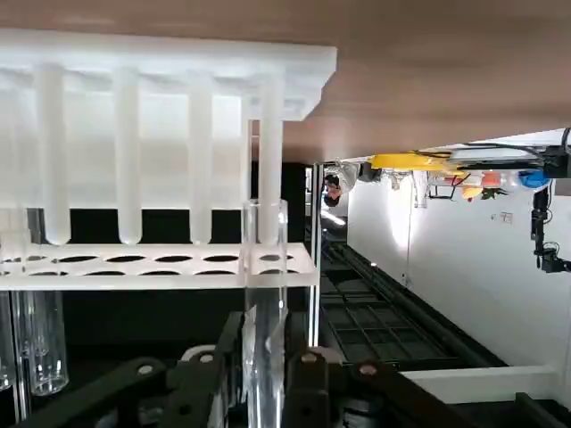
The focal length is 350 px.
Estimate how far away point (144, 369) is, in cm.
10.3
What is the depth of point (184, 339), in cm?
142.0
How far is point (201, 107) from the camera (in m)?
0.134
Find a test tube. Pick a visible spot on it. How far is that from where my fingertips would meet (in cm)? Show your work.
Where the fingertips would meet: pixel (268, 331), depth ~ 15.6 cm
Test tube: pixel (262, 259), depth ~ 13.6 cm
Ahead = object depth - fingertip depth = 13.6 - 15.6 = -2.0 cm
Right of the fingertips ~ -0.1 cm
Down from the fingertips ~ -3.5 cm
Distance = sqrt(ahead**2 + right**2 + down**2) = sqrt((-2.0)**2 + (-0.1)**2 + (-3.5)**2) = 4.0 cm
